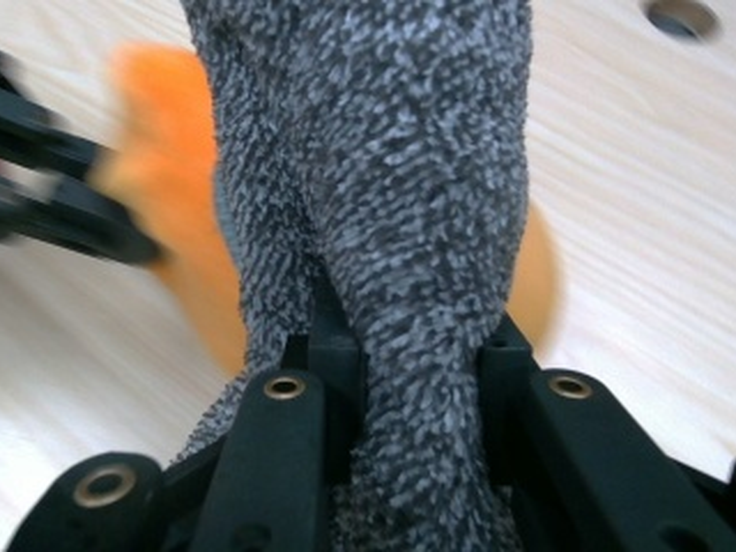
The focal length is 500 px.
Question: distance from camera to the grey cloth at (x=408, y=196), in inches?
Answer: Roughly 2.9 in from the viewpoint.

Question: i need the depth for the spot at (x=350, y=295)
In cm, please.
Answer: 7.8 cm or so.

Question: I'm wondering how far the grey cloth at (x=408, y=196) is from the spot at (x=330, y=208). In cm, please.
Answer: I'd say 1.3 cm.

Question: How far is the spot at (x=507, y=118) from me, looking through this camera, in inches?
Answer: It's about 3.0 in away.

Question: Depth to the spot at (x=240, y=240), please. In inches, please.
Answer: 3.7 in, roughly.

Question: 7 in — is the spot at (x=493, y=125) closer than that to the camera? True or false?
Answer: True

